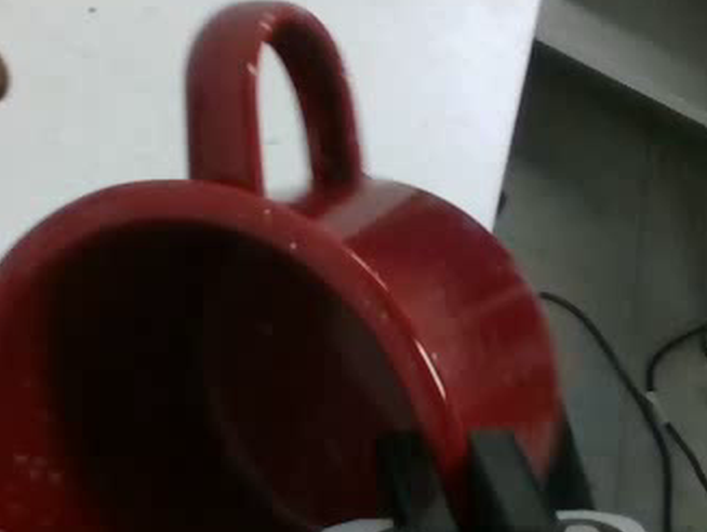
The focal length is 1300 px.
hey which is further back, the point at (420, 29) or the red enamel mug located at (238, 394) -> point at (420, 29)
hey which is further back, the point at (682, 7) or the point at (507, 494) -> point at (682, 7)
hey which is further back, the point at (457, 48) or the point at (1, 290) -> point at (457, 48)
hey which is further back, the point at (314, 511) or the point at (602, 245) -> point at (602, 245)
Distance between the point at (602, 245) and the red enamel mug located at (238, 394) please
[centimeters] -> 106.3
